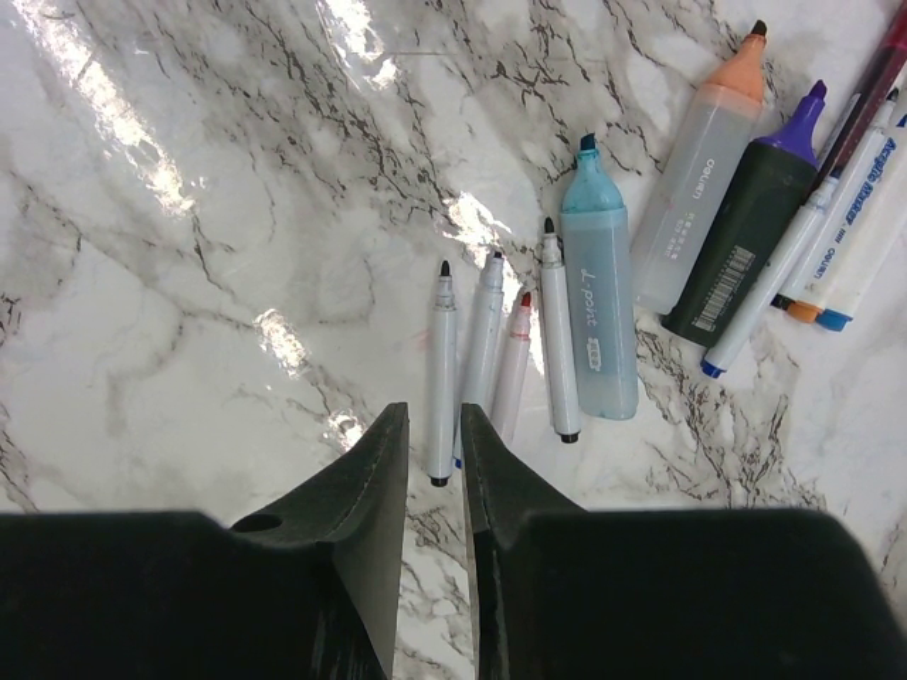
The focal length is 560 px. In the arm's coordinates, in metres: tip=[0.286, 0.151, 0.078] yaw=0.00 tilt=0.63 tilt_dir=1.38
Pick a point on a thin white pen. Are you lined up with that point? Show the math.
Thin white pen: pixel (442, 354)
Spot straight below the gripper: (417, 351)
Offset right in the picture ≈ 0.009 m
Offset up in the picture ≈ -0.002 m
Picture right, in the arm's axes = (cos(yaw), sin(yaw)) = (cos(0.00), sin(0.00)) = (1.000, 0.000)
Picture up, in the arm's axes = (-sin(yaw), cos(yaw)) = (0.000, 1.000)
Move = offset right × picture right + offset up × picture up = 0.009 × (1.000, 0.000) + (-0.002) × (0.000, 1.000) = (0.009, -0.002) m
Goal = tip + move = (0.286, 0.151) + (0.009, -0.002) = (0.295, 0.149) m
Length of the move = √(0.009² + (-0.002)²) = 0.009 m
Lined up (within 0.02 m)? 0.009 < 0.02, so yes
